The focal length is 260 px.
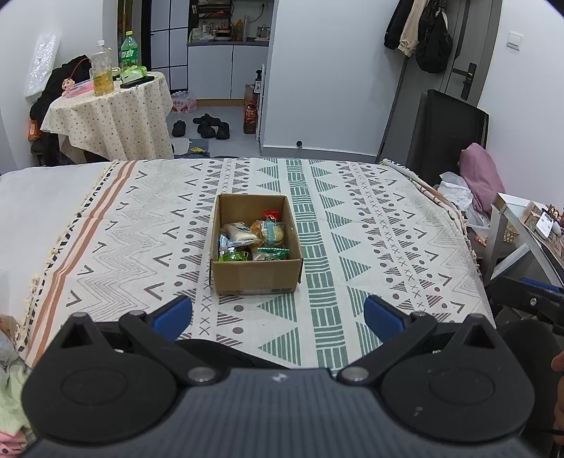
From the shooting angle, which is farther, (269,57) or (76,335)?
(269,57)

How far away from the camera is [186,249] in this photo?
556 millimetres

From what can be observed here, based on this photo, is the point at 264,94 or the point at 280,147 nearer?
the point at 264,94

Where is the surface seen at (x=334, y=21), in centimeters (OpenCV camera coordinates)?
(35.5, -134.3, 122.0)

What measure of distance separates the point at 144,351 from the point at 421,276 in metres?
0.62

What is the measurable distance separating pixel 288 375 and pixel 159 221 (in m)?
0.64

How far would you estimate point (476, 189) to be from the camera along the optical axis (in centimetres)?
79.5

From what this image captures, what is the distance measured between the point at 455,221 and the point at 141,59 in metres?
3.67

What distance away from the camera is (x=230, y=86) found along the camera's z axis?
8.317 ft

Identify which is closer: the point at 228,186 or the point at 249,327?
the point at 249,327

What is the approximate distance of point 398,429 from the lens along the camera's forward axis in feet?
0.13

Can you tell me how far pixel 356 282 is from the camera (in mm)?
535

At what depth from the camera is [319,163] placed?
90.0cm

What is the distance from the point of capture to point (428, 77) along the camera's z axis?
121.2 cm

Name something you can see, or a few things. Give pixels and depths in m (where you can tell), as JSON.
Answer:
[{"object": "side table", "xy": [521, 225]}, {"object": "pink cushion", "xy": [483, 173], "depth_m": 0.787}, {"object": "open cardboard box", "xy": [255, 279], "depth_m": 0.449}, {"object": "small round table", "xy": [109, 116], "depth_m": 0.765}, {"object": "patterned blanket", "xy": [370, 246], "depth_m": 0.623}, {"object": "black chair", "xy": [451, 137], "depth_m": 0.849}]

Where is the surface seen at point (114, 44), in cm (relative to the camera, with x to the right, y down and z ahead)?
(-117.5, -135.9, 122.7)

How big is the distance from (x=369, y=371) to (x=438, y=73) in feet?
5.60

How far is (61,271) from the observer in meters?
0.46
